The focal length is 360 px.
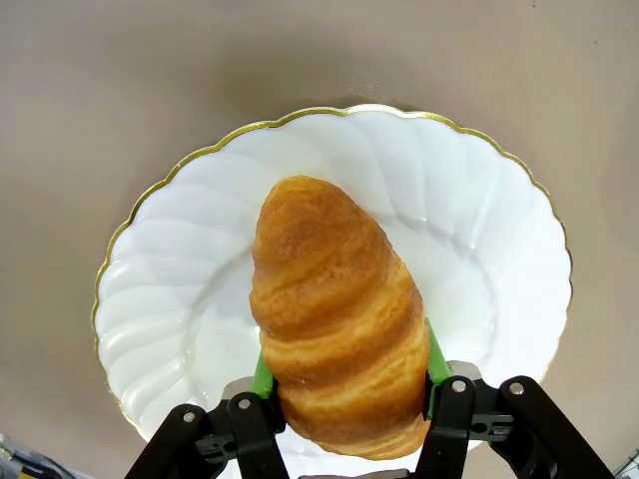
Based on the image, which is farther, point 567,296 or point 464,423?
point 567,296

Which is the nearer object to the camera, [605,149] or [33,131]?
[33,131]

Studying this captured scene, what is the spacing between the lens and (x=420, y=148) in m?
0.114

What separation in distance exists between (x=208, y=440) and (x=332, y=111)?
0.105 m

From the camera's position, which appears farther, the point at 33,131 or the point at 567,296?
the point at 567,296

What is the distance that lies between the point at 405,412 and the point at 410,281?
1.77 inches

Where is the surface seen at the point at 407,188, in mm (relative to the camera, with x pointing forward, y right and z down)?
(123, 31, -20)

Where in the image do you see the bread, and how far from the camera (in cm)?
(333, 319), 10.5 cm

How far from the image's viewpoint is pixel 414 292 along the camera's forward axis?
11.8 centimetres

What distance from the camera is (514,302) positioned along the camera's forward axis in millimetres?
151

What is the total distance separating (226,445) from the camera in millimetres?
92

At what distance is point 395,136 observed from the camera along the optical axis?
0.112 m

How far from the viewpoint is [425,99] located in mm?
120

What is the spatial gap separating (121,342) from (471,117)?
0.557ft

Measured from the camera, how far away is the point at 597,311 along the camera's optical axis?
179 millimetres

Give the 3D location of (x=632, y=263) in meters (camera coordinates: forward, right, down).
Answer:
(0.167, 0.198, 0.012)

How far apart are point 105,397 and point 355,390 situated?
0.150 meters

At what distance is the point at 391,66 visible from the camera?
0.114 m
